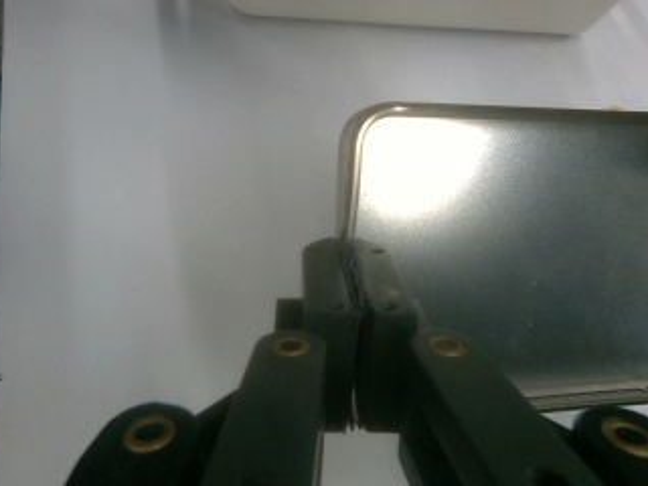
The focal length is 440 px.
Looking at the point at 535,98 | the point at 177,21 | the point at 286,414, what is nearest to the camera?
the point at 286,414

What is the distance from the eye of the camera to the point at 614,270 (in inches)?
5.70

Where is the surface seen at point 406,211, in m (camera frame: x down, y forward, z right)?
(-0.008, 0.119, 0.022)

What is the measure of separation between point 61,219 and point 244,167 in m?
0.09

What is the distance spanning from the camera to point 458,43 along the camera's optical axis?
297 millimetres

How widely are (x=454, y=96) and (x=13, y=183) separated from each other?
24.6 cm

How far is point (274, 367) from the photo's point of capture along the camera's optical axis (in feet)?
0.21

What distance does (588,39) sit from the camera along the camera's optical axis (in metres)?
0.33

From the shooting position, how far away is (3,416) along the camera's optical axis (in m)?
0.16

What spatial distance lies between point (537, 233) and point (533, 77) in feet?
0.71

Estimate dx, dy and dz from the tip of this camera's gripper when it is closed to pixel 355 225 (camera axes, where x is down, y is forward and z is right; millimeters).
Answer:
(-11, 5, 5)

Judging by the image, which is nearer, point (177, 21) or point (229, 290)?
point (229, 290)

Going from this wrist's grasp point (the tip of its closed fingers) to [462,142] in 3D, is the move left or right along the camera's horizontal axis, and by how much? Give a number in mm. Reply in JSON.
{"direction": "right", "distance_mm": 33}

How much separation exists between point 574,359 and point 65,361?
7.35 inches

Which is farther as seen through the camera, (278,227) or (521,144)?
(278,227)

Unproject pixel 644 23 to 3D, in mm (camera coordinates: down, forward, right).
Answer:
(-174, 360, 253)

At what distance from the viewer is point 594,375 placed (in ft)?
0.50

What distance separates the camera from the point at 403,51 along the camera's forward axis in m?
0.28

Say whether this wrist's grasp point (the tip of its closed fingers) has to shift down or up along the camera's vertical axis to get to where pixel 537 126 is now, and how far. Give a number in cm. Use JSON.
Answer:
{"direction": "up", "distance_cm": 3.8}

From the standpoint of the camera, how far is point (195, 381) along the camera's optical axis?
0.18m

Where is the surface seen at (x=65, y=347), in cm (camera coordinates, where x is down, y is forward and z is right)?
(4.2, 17.1, -10.4)

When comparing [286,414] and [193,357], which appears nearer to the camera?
[286,414]

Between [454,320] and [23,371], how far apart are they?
0.16 meters

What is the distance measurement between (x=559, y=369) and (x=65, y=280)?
0.19m

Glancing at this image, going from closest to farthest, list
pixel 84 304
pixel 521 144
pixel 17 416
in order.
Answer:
pixel 521 144, pixel 17 416, pixel 84 304

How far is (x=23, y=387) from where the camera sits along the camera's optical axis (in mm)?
162

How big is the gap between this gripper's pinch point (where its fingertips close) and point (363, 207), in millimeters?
18
